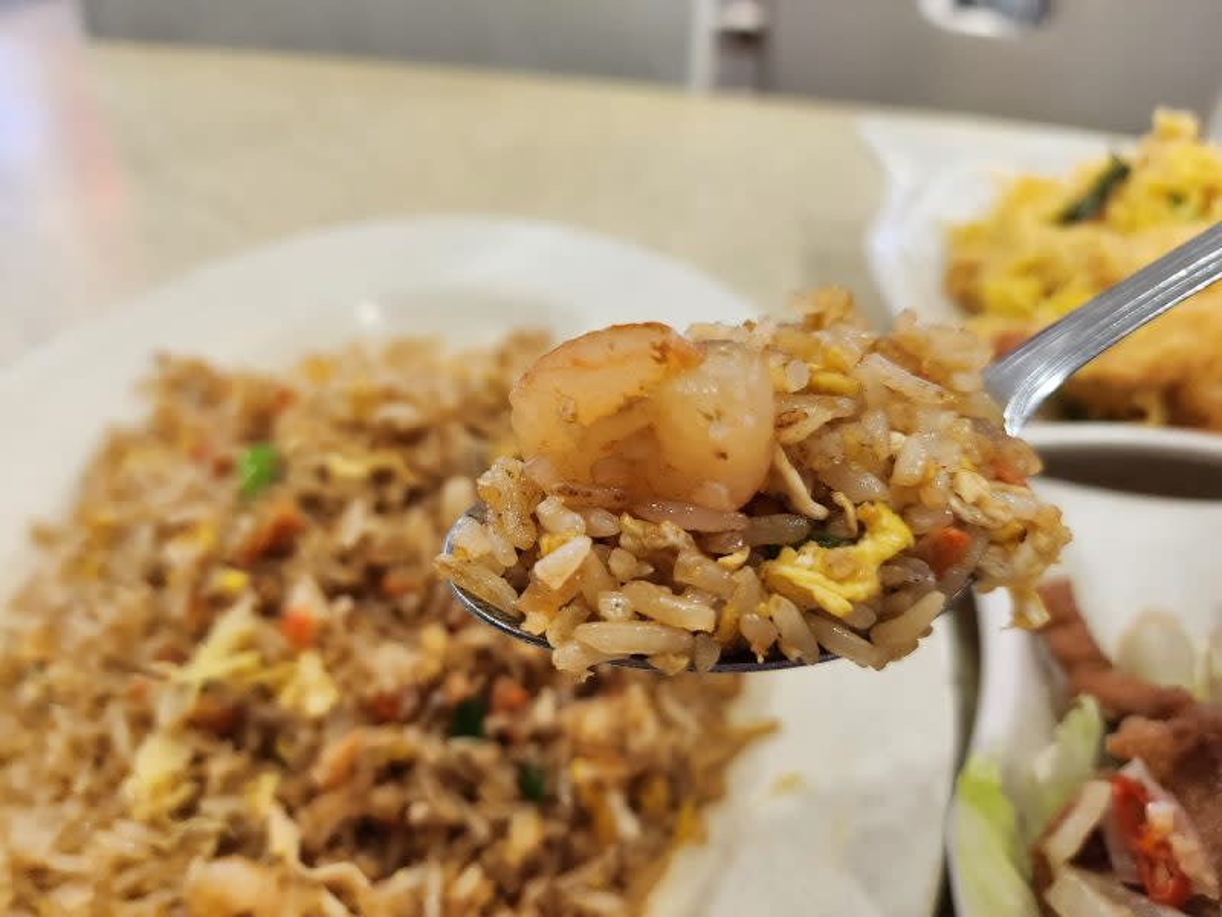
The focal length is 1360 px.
Between the shrimp near (x=651, y=414) and the fried rice near (x=755, y=491), who has larger size in reality? Tell me briefly.
Answer:
The fried rice comes out bigger.
Can you tell how far the fried rice near (x=755, y=491) is from the camera? No need to be exact. Tell me briefly.
Answer:
Depth: 156 mm.
real length of the scrambled egg piece near (x=840, y=564)? No need to be exact. Tell me briefly.
Answer:
About 16 mm, I think.
How far off is the scrambled egg piece near (x=840, y=564) from whoever took this picture? No need to be exact. Tell me briefly.
Answer:
Looks like 150 mm.
